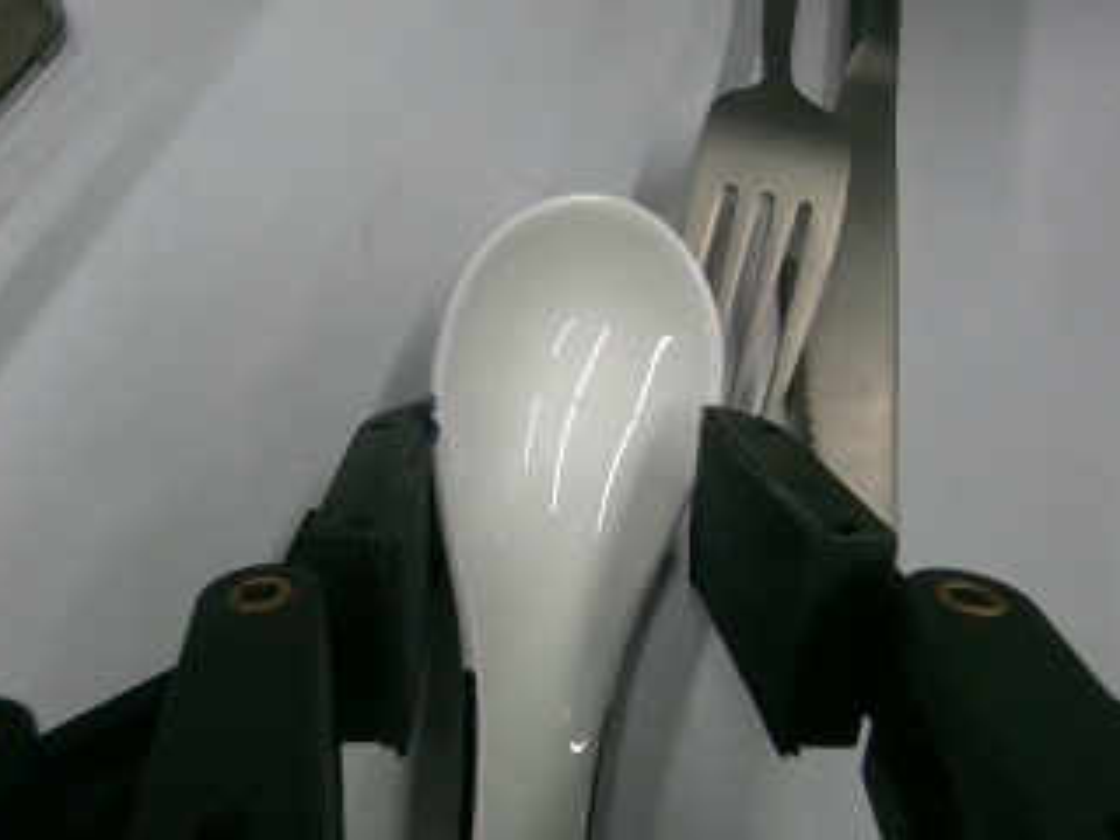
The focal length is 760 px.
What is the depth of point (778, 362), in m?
0.113
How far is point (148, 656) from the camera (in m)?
0.101
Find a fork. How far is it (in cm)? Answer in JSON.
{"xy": [771, 176], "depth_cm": 11.6}
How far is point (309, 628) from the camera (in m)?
0.060
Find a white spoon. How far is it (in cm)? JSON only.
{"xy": [579, 341], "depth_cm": 9.7}
